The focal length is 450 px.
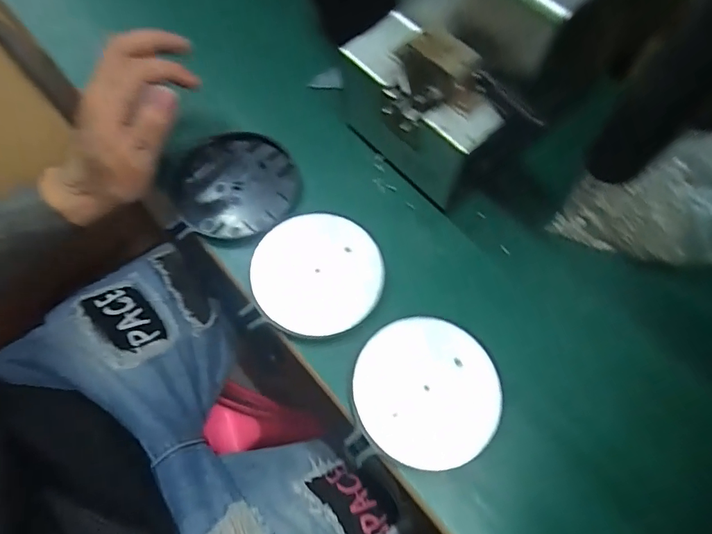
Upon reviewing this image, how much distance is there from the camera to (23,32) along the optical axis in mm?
405

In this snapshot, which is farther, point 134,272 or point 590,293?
point 134,272

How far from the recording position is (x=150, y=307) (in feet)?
1.625

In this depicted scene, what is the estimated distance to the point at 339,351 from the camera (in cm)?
31.3

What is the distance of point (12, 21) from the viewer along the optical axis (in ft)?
1.335

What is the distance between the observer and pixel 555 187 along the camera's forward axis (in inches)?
13.92

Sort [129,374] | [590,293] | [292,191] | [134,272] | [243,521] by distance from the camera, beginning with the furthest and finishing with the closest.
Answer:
[134,272]
[129,374]
[243,521]
[292,191]
[590,293]

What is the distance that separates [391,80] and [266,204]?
5.38 inches

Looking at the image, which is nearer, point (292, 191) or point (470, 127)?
point (470, 127)

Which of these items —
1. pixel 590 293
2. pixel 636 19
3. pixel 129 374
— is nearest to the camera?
pixel 636 19

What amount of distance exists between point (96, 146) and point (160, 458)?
28.3 centimetres

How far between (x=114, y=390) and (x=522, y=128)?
428 millimetres

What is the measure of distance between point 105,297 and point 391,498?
0.378m

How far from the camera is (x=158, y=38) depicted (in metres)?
0.331

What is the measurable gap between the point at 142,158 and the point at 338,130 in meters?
0.171

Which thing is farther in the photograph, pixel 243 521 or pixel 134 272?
pixel 134 272

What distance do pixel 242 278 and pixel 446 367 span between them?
0.162 meters

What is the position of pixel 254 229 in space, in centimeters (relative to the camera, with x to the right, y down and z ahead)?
(-8.0, -3.0, 35.1)

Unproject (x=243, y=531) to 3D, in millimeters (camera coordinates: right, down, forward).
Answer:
(-100, 235, 397)

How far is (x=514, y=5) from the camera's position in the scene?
0.266m

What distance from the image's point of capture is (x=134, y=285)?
50.4 centimetres

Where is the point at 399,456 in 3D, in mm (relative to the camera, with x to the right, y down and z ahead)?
(28, 121, 284)

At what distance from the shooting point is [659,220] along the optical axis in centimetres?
31.9
